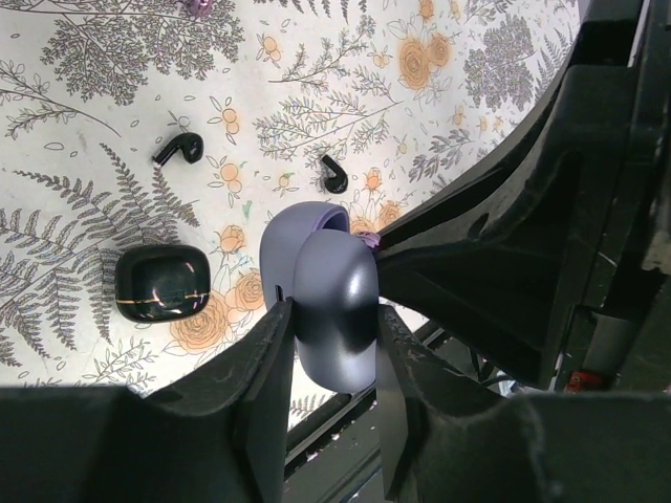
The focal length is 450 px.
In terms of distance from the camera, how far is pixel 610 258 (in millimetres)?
88

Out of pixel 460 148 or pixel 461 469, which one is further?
pixel 460 148

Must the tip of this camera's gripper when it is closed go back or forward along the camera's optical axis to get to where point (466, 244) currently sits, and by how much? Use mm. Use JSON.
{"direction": "back", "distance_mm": 31}

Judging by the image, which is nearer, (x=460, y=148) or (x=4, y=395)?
(x=4, y=395)

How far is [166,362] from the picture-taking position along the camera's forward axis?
0.28 metres

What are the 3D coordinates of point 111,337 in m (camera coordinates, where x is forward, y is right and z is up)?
(0.258, -0.128, -0.050)

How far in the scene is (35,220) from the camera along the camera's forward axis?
0.23 metres

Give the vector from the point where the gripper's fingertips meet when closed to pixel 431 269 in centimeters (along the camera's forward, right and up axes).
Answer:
(0.0, 3.3, 1.4)

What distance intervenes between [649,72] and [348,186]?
0.968 feet

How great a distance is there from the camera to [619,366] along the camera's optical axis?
0.11 metres

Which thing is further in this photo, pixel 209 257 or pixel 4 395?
pixel 209 257

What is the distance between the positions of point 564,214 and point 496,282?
0.04 metres

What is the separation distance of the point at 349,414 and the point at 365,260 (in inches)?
11.18

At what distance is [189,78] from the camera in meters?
0.28

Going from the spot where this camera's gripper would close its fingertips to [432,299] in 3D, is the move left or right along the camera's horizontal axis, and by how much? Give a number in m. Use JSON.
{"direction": "right", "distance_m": 0.035}

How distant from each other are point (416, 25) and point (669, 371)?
38.6cm

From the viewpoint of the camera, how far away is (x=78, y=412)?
0.03m

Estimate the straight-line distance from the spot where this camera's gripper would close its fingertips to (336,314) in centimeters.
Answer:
1.4

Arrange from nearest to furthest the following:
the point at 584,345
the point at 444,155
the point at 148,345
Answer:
1. the point at 584,345
2. the point at 148,345
3. the point at 444,155

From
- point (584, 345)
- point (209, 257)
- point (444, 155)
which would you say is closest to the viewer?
point (584, 345)

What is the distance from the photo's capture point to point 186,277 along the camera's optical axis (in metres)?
0.26

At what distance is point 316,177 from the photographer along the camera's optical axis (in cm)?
34.5

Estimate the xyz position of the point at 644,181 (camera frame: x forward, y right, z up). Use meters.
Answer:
(0.073, 0.051, 0.011)

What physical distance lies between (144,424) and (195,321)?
10.42 inches

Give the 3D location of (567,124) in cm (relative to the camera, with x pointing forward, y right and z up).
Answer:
(7.5, 3.9, 2.1)

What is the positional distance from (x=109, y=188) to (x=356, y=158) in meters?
0.19

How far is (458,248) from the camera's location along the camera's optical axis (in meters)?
0.12
